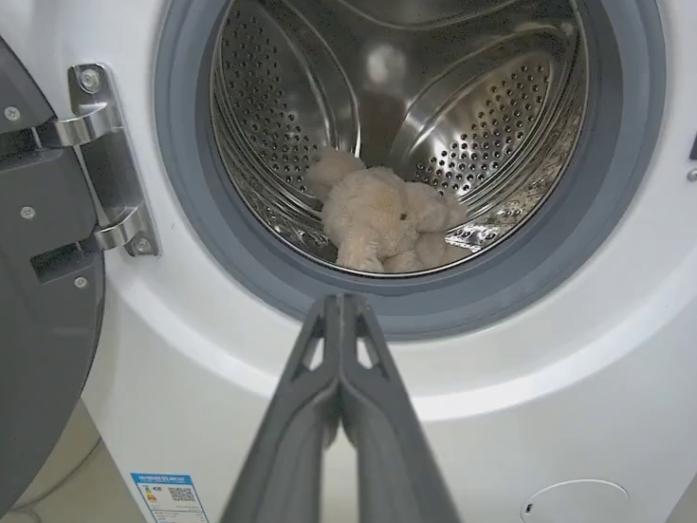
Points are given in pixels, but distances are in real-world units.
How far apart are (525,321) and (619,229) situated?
0.333ft

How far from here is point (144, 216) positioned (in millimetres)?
350

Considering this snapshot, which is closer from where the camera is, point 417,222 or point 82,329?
point 82,329

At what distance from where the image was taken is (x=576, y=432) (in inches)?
16.51

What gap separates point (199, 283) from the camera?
0.387 metres

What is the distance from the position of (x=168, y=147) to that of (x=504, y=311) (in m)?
0.287

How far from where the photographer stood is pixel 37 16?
0.276 meters

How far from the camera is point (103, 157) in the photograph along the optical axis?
327mm

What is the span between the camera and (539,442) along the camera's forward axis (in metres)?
0.430

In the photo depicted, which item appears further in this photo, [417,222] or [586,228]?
[417,222]

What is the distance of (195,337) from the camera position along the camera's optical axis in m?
0.406

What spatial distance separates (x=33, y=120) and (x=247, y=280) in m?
0.180

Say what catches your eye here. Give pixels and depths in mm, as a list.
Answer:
- plush toy [385,225]: 509 mm

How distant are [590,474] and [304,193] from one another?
0.438 m

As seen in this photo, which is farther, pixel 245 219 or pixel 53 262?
pixel 245 219

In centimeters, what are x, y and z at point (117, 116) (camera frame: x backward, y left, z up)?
(-31.5, 15.7, 9.8)

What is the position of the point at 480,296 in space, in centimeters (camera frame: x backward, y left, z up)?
(-38.2, -10.9, -3.0)

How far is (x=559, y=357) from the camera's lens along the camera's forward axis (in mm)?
398
